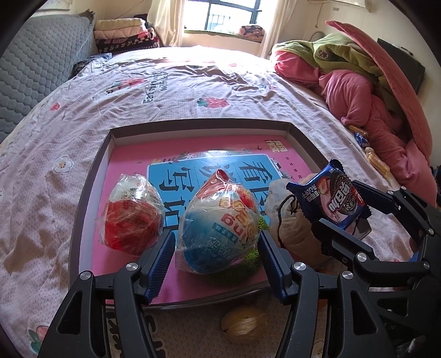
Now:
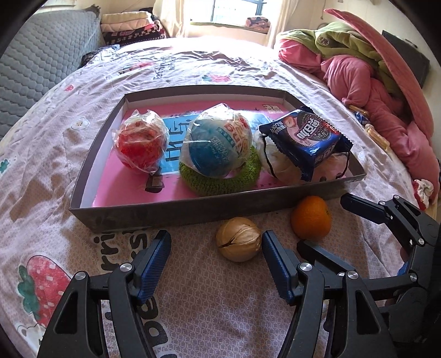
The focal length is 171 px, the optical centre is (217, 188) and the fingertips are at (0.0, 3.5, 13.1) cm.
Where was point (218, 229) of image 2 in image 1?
[222, 316]
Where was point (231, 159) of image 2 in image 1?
[236, 254]
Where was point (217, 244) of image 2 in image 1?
[222, 329]
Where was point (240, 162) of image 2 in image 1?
[247, 251]
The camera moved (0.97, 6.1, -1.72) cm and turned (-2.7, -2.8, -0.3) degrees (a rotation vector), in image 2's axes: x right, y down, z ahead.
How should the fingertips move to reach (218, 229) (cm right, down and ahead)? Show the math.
Same point in image 1: (222, 316)
Lens distortion: too large to triangulate
Depth by eye ≈ 13.2 cm
Right of the camera = (x − centre x) × depth ÷ focal length = (218 − 217) × 13.2 ÷ 171 = 0.1 cm
Down from the camera = (y − centre y) × depth ÷ focal length = (229 − 188) × 13.2 ÷ 171 = 3.2 cm
From the fingertips = (right, down, depth) − fingertips = (0.1, 3.2, 13.2) − (0.0, 3.5, 13.1) = (0.1, -0.3, 0.1) cm
Between the fingers? yes
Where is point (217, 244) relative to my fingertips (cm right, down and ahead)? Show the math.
Same point in image 1: (222, 329)
Lens distortion: too large to triangulate
Depth by eye ≈ 11.2 cm
Right of the camera ≈ -0.1 cm
Down from the camera ≈ 3.8 cm
From the fingertips = (right, down, depth) − fingertips = (-0.1, 3.8, 11.2) − (0.0, 3.5, 13.1) = (-0.1, 0.3, -1.9) cm
Between the fingers? yes
